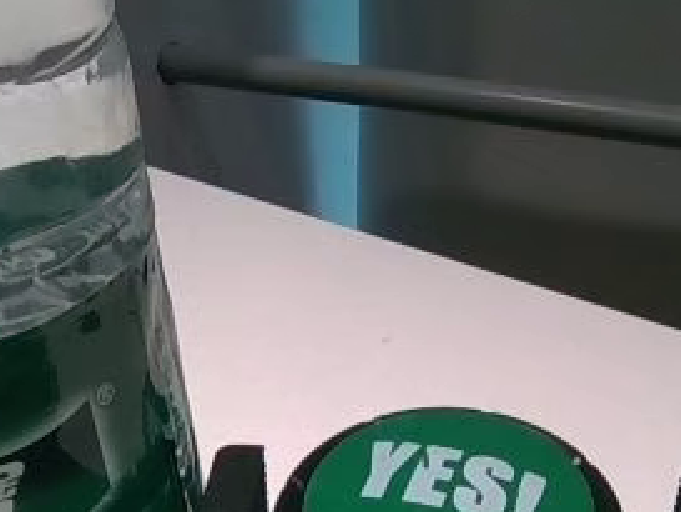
Pixel (674, 370) — depth? Report lengths in millimetres.
Answer: 303mm
Is there a round green button in view? Write 1 for yes and 0 for no.
Answer: 1
At what distance from the camera does pixel (16, 458) appear? Report lengths in millimetres.
Answer: 124mm
